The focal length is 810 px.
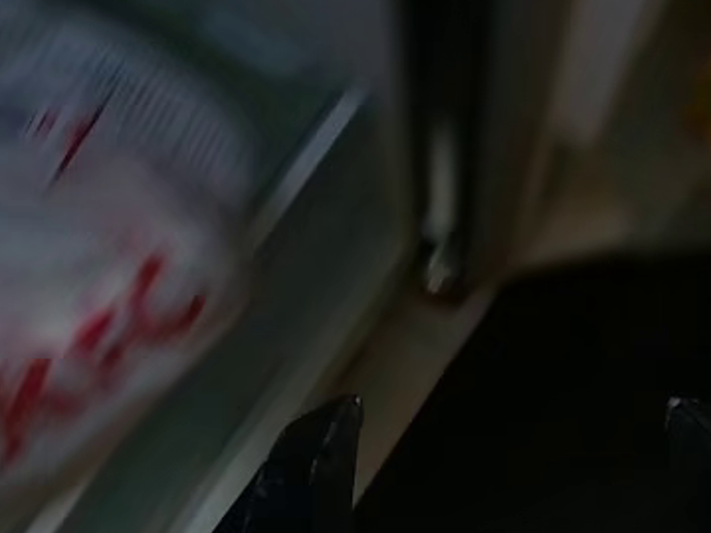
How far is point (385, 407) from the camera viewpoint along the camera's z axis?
668mm

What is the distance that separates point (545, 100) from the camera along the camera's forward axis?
1.250ft

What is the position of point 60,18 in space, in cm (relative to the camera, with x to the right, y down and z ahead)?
(-13.0, -11.0, 38.2)

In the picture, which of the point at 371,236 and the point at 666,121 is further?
the point at 371,236

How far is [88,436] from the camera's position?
0.34 metres

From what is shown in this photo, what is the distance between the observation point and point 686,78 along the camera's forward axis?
370 millimetres

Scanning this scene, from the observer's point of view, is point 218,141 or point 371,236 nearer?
point 218,141

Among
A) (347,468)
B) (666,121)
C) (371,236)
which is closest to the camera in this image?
(347,468)

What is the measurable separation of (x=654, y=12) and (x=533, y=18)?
2.21 inches

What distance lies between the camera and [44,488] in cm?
34.4

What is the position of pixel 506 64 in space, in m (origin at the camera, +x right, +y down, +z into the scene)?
(0.070, -0.094, 0.373)

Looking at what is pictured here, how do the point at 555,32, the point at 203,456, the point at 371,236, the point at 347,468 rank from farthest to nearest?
the point at 371,236
the point at 203,456
the point at 555,32
the point at 347,468

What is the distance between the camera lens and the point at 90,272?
1.050 ft

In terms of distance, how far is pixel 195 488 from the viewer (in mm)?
543

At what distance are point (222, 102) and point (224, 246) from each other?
7.5cm

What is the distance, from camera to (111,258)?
0.32m

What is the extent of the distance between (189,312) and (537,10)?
0.619 ft

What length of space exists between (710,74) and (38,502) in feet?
1.15

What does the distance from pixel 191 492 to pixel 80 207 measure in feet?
0.90

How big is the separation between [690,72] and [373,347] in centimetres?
38.6

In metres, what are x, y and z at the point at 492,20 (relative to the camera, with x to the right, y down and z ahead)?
(0.060, -0.106, 0.350)

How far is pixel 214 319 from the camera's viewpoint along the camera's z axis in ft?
1.17
